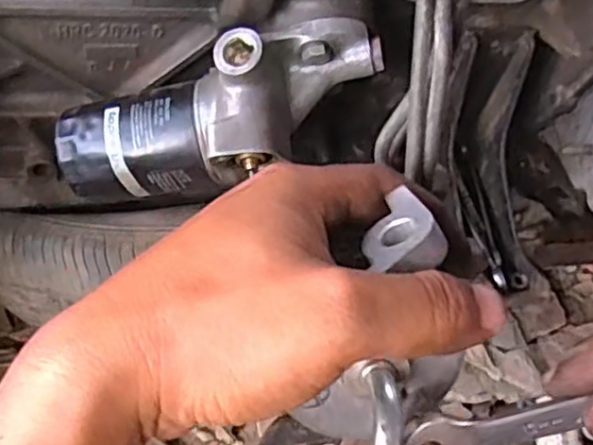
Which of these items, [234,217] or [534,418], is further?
[534,418]

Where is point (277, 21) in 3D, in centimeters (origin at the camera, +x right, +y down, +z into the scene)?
(-1.4, -13.5, 45.5)

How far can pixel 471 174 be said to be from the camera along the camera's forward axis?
608 mm

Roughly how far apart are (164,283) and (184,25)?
373mm

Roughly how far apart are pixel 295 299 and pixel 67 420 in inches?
2.49

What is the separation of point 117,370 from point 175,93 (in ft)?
1.066

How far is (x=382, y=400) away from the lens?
22.4cm

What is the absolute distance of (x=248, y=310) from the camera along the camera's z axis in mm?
172

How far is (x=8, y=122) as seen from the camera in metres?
0.538

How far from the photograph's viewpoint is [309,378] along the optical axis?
0.174 meters

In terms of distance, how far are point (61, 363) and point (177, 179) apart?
1.059ft

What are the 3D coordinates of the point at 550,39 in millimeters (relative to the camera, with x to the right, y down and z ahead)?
(198, -145, 558)

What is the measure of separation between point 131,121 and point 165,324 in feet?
1.039

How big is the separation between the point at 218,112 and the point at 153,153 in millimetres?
55

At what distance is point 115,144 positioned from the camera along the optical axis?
0.460 m

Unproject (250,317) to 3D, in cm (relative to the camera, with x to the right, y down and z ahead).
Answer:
(-1.2, 2.4, 17.1)

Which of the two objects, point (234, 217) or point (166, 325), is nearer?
point (166, 325)

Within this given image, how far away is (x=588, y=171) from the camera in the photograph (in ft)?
1.825

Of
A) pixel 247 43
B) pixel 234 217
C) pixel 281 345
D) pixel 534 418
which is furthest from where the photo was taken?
pixel 247 43

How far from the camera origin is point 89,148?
1.530 feet

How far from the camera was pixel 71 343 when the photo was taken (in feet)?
0.548

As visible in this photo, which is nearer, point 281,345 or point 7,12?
point 281,345

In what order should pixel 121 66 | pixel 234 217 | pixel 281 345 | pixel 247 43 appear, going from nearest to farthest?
pixel 281 345 < pixel 234 217 < pixel 247 43 < pixel 121 66
